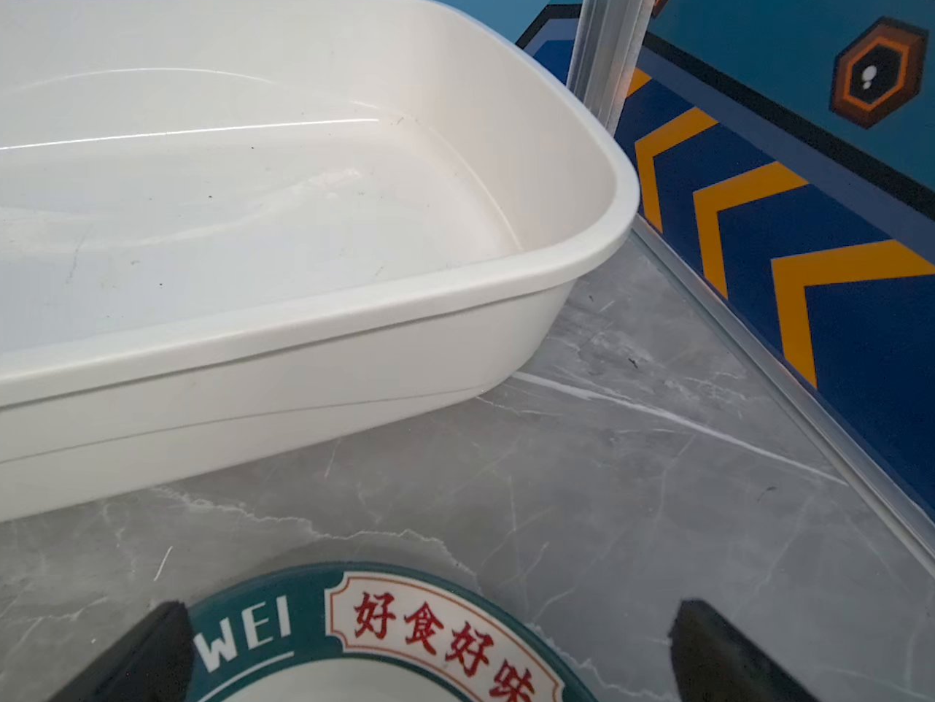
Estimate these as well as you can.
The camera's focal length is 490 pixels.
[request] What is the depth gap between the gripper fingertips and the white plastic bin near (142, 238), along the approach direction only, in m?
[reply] 0.226 m
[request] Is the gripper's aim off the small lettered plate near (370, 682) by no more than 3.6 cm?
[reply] No
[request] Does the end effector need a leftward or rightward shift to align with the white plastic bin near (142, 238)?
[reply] Left
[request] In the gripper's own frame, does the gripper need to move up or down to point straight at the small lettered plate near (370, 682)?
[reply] Down
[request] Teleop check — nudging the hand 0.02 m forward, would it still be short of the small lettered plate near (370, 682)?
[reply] Yes
